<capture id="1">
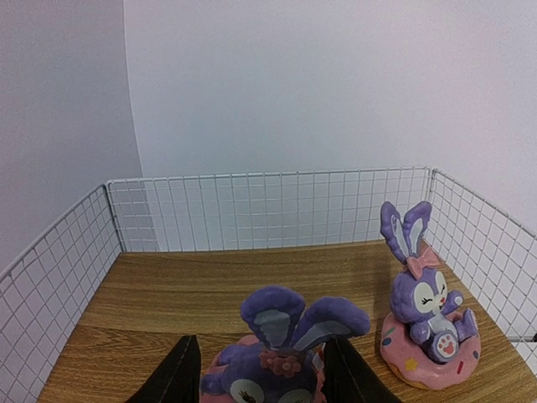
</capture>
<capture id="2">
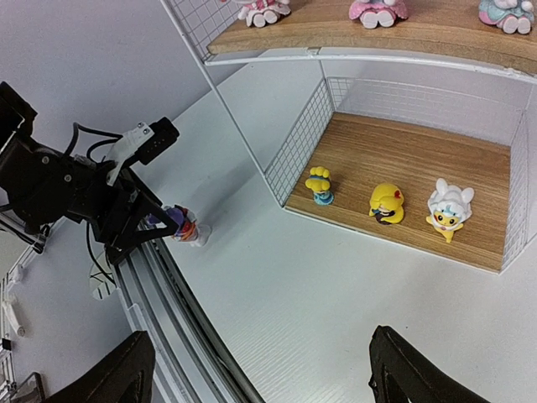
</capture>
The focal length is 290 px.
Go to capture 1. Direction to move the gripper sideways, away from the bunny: left.
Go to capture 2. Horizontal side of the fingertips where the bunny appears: right
